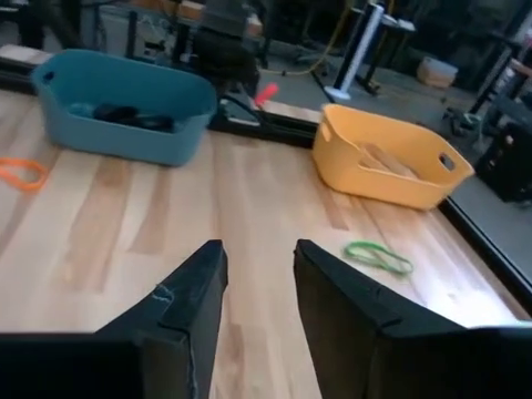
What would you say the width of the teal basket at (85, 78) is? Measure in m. It measures about 0.186 meters.
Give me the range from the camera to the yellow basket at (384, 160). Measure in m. About 0.579 meters.
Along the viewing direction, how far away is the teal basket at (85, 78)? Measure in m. Looks like 0.492 meters.
